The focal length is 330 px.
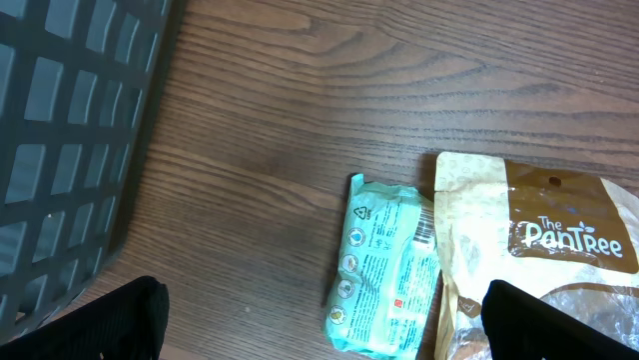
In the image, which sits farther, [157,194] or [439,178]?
[157,194]

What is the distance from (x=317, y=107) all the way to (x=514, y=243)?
0.532 feet

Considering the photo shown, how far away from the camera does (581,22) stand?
0.229 metres

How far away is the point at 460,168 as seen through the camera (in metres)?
0.211

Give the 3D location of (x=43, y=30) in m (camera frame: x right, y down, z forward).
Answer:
(-0.107, -0.058, 0.124)

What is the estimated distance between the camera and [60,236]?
0.171m

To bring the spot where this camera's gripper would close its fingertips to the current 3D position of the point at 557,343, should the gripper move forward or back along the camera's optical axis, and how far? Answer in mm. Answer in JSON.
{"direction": "back", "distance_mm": 29}

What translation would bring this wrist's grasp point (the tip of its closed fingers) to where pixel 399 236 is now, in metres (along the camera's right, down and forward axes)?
(0.056, 0.005, 0.129)

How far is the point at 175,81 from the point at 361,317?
0.225 metres

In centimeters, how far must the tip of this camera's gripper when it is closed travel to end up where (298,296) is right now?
17.5

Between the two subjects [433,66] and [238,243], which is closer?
[433,66]

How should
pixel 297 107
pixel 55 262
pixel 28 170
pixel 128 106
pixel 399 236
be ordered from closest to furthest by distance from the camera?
pixel 28 170 < pixel 55 262 < pixel 128 106 < pixel 399 236 < pixel 297 107

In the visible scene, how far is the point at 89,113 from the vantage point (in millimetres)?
164

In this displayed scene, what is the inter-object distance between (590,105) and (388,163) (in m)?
0.151

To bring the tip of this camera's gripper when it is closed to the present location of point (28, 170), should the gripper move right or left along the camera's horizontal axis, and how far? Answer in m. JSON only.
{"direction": "left", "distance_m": 0.124}

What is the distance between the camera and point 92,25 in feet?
0.483

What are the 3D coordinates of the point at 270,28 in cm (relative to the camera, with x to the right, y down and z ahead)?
(-3.8, -11.5, 24.4)

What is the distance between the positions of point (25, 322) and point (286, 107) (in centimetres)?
19.9

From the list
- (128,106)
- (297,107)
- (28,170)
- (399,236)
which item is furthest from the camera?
(297,107)

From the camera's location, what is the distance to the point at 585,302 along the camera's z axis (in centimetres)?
19.8

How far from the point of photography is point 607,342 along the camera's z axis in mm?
61

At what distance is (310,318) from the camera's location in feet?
0.853

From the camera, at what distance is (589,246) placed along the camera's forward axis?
0.636 ft

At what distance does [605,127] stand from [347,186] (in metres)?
0.192

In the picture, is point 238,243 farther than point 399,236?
Yes

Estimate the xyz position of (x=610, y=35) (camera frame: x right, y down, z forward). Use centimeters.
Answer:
(20.6, -10.3, 22.9)

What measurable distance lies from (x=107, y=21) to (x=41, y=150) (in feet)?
0.224
